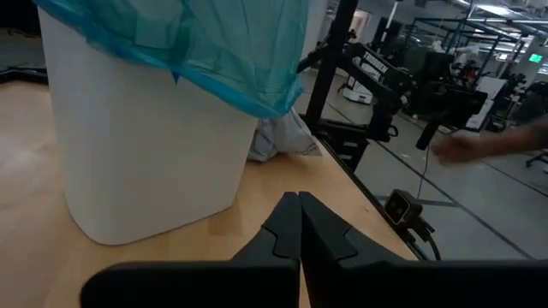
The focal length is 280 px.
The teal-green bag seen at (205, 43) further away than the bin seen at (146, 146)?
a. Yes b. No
b. No
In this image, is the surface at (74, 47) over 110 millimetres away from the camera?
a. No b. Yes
b. Yes
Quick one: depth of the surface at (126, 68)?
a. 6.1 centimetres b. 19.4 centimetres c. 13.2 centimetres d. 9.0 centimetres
b. 19.4 centimetres
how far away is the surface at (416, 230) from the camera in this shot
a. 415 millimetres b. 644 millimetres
a. 415 millimetres
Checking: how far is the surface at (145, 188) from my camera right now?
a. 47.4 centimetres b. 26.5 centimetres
b. 26.5 centimetres
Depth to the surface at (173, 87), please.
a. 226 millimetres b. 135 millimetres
a. 226 millimetres
